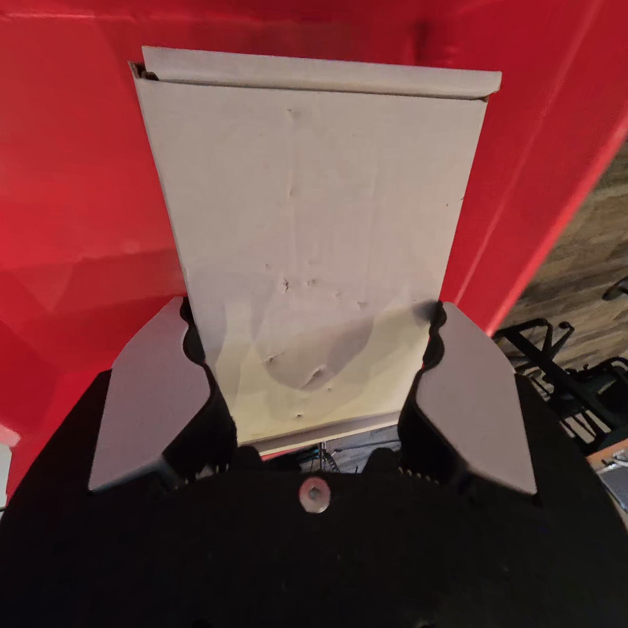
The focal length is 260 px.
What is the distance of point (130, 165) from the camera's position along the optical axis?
0.433 ft

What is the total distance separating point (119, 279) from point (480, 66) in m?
0.221

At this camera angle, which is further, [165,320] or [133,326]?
[133,326]

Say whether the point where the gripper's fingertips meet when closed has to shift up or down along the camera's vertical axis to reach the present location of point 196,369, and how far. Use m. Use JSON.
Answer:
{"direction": "down", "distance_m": 0.027}

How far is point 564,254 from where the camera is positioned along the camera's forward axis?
1.561m

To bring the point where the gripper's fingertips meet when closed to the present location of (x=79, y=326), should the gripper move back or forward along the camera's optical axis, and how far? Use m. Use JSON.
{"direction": "forward", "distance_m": 0.036}

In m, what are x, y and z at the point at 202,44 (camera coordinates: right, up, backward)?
(-0.048, 0.115, -0.112)

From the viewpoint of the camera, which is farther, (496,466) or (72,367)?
(72,367)

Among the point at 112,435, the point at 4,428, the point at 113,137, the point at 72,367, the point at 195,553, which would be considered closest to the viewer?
the point at 195,553

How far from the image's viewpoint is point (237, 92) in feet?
0.227

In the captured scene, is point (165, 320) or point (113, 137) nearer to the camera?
point (165, 320)

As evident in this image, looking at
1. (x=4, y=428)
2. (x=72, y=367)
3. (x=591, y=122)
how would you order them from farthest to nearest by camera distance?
(x=72, y=367), (x=4, y=428), (x=591, y=122)

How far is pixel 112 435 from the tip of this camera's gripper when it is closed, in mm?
102

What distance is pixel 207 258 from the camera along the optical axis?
8.8cm

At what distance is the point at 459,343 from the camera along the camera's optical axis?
92 mm

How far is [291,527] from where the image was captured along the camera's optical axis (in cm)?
4.5

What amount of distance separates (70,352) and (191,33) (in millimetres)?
206

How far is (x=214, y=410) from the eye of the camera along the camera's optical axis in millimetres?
69

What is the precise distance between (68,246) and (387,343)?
18.1 centimetres

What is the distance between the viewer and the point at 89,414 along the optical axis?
2.63 inches

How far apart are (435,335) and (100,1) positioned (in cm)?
17.4

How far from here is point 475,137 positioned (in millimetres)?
88

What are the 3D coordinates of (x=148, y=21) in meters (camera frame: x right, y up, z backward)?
(-0.065, 0.116, -0.105)

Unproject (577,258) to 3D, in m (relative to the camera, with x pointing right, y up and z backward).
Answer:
(1.628, 0.343, -1.628)

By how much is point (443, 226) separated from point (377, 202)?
30 mm

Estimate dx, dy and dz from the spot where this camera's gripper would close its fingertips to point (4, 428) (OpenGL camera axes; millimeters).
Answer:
(-181, -77, -10)

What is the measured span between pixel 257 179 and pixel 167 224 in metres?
0.103
